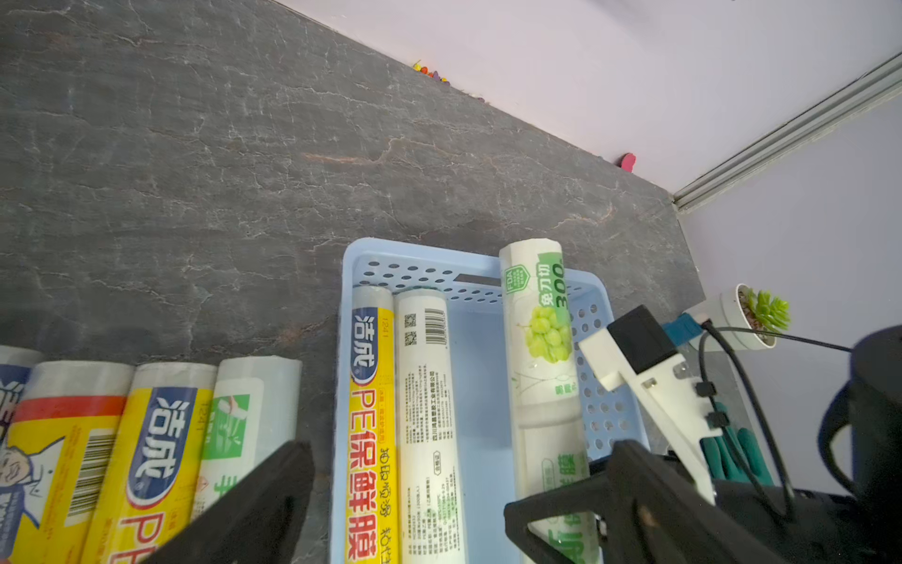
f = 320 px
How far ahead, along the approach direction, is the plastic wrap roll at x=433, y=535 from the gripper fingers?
Approximately 0.050 m.

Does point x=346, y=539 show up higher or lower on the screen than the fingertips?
Lower.

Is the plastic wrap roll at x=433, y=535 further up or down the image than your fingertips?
Down.

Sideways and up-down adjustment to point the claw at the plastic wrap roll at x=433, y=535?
Left by 0.013 m; down by 0.145 m.

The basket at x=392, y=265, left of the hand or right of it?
Left.

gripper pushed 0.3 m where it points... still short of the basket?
Nope.

